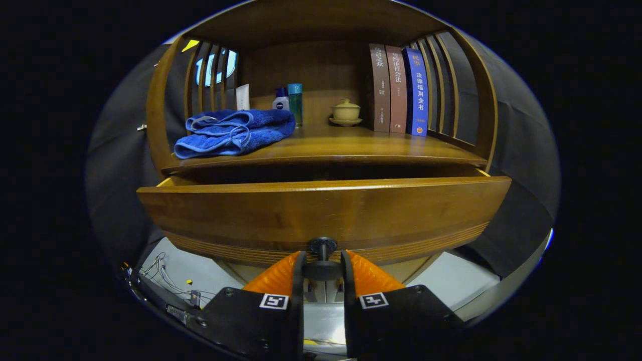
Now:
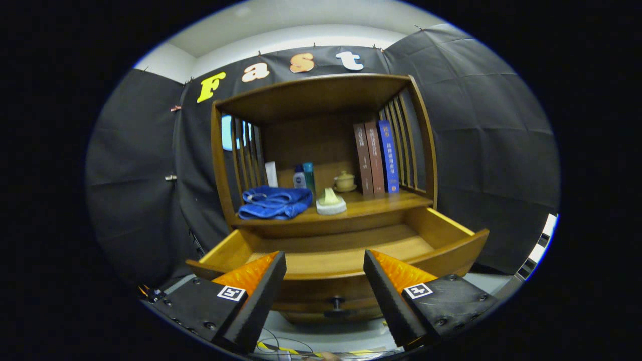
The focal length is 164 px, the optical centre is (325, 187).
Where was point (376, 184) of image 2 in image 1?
[394, 120]
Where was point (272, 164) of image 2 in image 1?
[244, 87]
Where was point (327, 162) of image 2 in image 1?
[324, 89]
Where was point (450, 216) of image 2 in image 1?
hidden
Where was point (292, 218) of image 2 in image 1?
[248, 153]
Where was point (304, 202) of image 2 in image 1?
[277, 130]
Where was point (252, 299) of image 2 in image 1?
on the gripper
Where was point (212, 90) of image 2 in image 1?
out of view
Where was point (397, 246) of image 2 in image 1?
hidden
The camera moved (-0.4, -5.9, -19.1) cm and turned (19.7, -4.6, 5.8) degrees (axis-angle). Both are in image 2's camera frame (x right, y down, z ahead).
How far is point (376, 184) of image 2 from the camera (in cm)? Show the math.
Match in image 1: (394, 120)
Lens distortion: too large to triangulate
Depth by eye: about 53.0 cm
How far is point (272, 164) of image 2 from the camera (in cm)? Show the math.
Match in image 1: (244, 87)
Lens distortion: too large to triangulate
Depth by eye: about 62.0 cm
